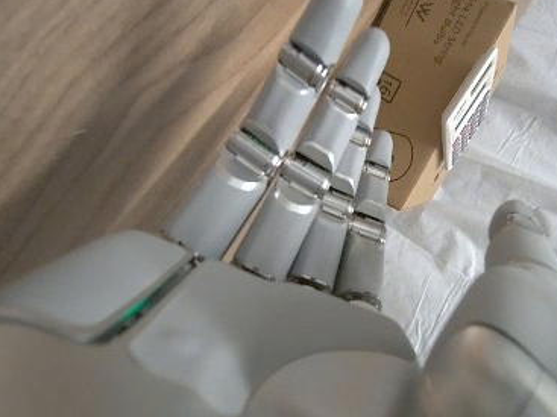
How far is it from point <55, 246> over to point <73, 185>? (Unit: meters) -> 0.027 meters
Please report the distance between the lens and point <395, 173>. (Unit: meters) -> 0.236 meters
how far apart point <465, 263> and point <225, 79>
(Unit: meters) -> 0.574 meters
